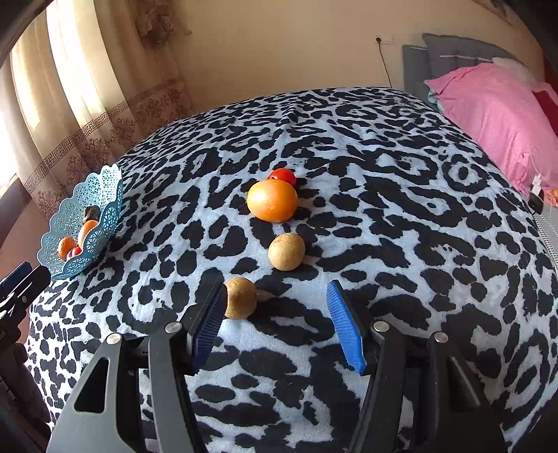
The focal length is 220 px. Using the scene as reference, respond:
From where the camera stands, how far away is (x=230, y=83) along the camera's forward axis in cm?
130.9

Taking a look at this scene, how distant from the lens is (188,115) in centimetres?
141.9

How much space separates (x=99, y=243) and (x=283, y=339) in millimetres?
238

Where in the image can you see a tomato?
(283,175)

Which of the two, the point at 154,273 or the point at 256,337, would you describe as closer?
the point at 256,337

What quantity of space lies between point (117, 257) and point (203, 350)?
8.41 inches

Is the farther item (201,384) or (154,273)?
(154,273)

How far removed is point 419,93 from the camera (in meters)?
1.04

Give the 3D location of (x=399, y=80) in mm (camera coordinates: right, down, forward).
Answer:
(914, -1123, 1122)

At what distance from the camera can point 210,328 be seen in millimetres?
84

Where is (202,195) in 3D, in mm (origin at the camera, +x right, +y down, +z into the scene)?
(-87, -41, 241)

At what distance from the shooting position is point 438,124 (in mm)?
250

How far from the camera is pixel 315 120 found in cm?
30.5

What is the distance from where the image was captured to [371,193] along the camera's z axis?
0.18 metres

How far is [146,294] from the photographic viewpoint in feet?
0.55

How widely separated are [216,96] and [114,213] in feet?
5.14

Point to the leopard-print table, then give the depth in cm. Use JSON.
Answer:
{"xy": [400, 208], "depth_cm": 16.8}

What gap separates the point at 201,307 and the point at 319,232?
0.11 metres

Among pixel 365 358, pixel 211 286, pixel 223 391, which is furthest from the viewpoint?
pixel 211 286
